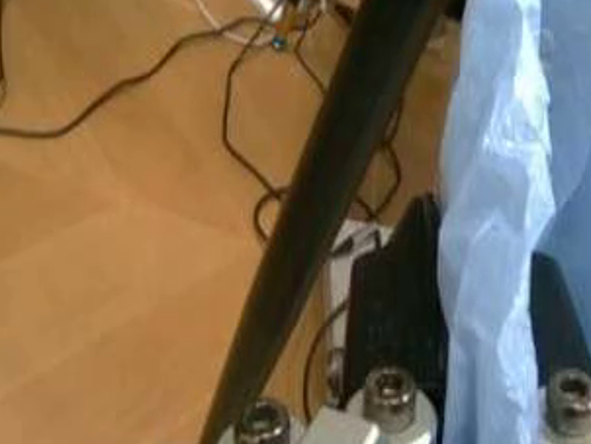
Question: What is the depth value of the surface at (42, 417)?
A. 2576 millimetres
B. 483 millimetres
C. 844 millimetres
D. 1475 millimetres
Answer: C. 844 millimetres

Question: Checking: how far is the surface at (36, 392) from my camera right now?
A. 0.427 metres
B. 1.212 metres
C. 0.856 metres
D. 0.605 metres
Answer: C. 0.856 metres

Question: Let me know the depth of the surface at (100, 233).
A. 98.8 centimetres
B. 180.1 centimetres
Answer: A. 98.8 centimetres

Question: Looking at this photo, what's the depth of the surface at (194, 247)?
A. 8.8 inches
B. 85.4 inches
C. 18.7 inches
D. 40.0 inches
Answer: D. 40.0 inches

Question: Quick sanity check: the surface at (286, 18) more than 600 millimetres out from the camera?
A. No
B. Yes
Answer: B. Yes

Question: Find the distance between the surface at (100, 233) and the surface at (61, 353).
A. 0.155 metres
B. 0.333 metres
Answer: A. 0.155 metres

